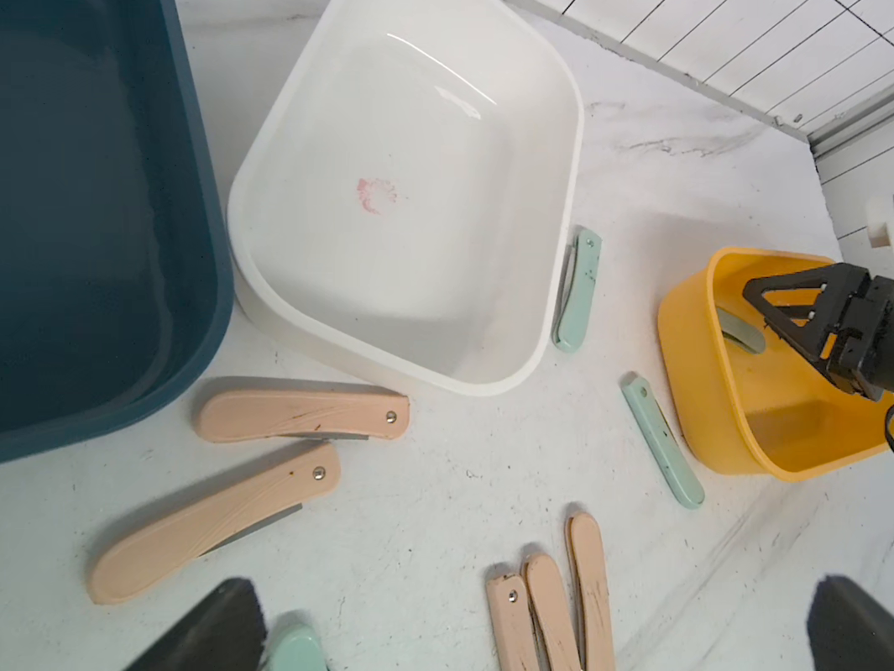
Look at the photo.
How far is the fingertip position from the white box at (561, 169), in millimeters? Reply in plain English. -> The distance separating the white box at (561, 169) from the fingertips is 294 millimeters.
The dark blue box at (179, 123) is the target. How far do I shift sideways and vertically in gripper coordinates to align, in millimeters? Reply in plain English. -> To center the dark blue box at (179, 123) on the tool axis, the gripper moves 142 millimeters left and 37 millimeters up.
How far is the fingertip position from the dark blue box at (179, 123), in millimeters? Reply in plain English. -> The distance separating the dark blue box at (179, 123) from the fingertips is 228 millimeters.
